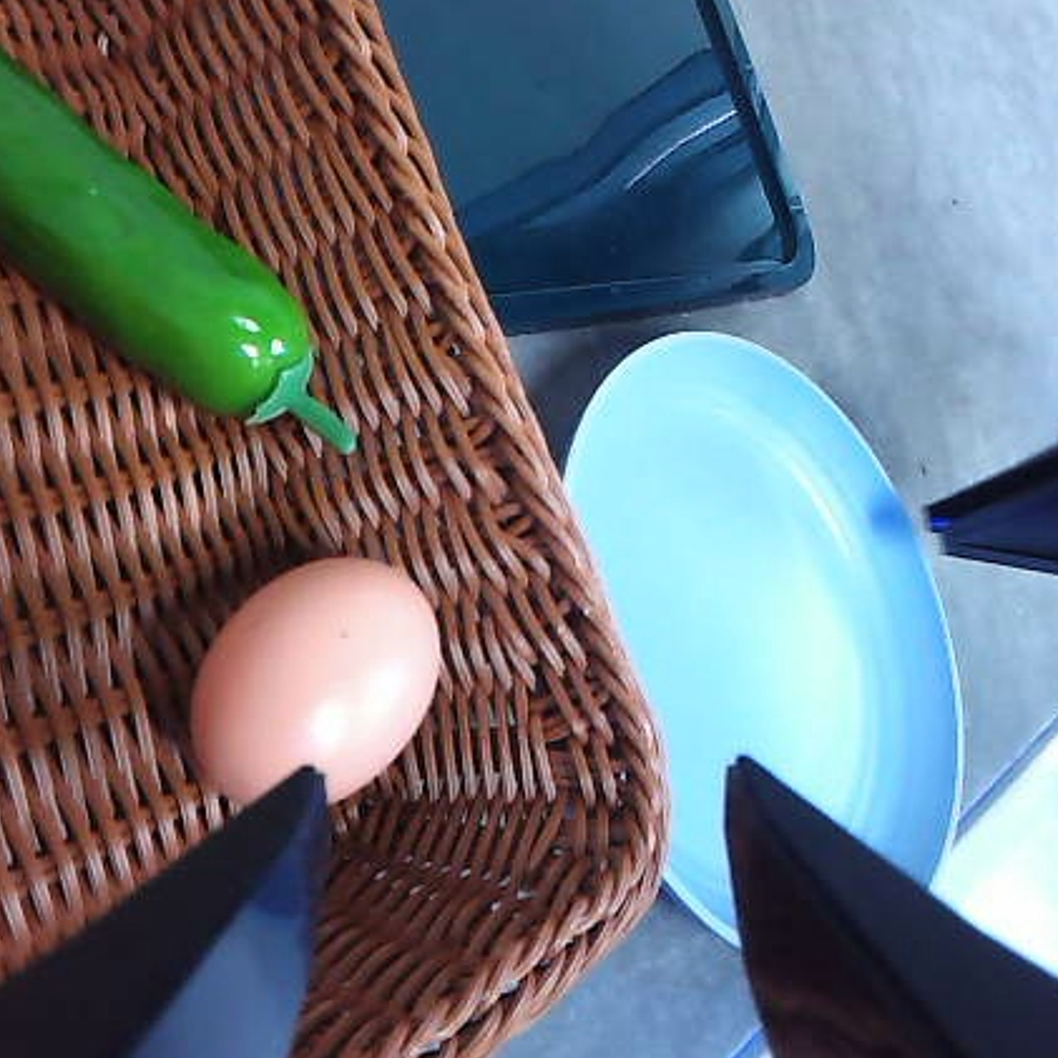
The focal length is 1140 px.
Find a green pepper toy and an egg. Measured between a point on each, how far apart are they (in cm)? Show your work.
Green pepper toy: at (172, 292), depth ~ 22.6 cm
Egg: at (317, 674), depth ~ 21.4 cm
Difference across the image ~ 8.0 cm
Depth difference = 22.6 - 21.4 = 1.2 cm
Total distance = sqrt(difference across the image**2 + depth difference**2) = sqrt(8.0**2 + 1.2**2) = 8.1 cm
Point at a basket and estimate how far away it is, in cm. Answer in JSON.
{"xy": [217, 41], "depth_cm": 26.2}
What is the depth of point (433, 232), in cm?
25.1
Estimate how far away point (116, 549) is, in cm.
23.8
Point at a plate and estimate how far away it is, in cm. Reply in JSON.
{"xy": [757, 549], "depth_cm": 40.8}
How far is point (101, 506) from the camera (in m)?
0.237
